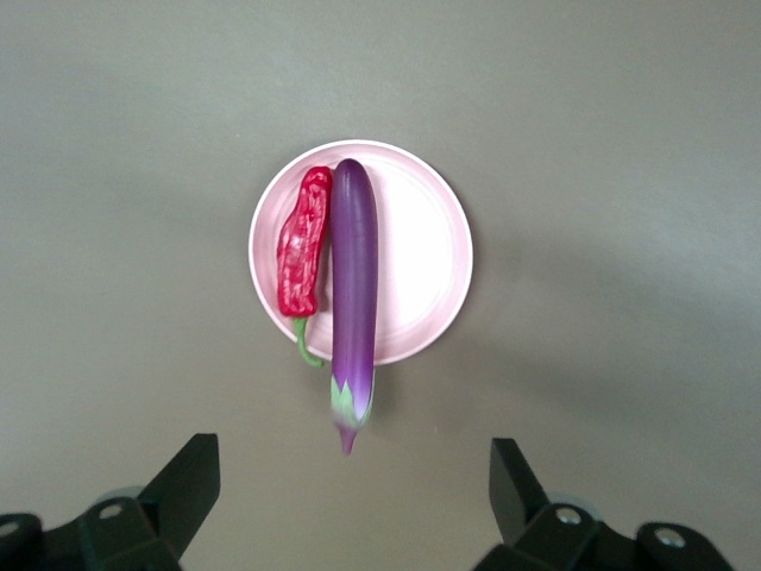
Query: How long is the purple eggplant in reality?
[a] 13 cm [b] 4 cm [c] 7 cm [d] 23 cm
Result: [d] 23 cm
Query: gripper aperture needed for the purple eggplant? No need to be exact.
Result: 4 cm
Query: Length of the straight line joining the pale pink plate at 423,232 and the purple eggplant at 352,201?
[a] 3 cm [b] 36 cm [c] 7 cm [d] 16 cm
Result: [c] 7 cm
